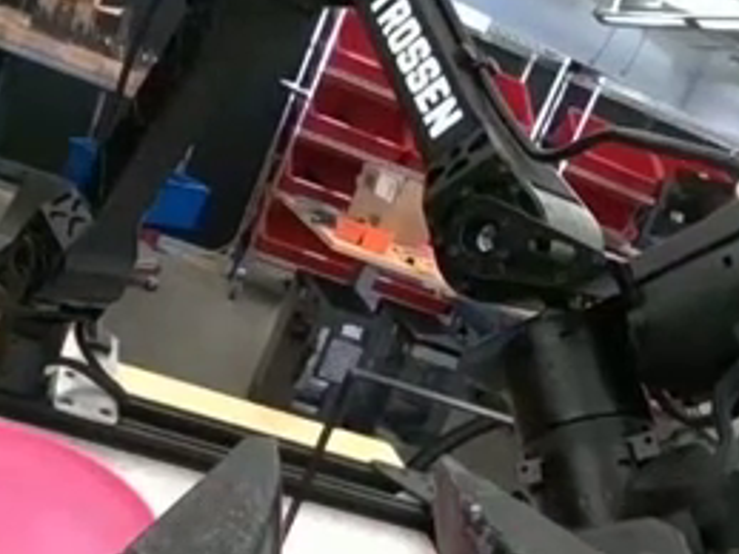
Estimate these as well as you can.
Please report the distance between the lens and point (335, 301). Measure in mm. About 3108 millimeters from the camera.
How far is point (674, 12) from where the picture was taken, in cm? Its depth is about 486.0 centimeters.
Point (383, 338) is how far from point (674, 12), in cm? Estimated: 283.4 centimeters.
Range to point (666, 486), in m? Looks like 0.371 meters.
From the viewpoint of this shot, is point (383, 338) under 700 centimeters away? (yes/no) Yes
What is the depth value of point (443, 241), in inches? Estimated at 17.1 inches.
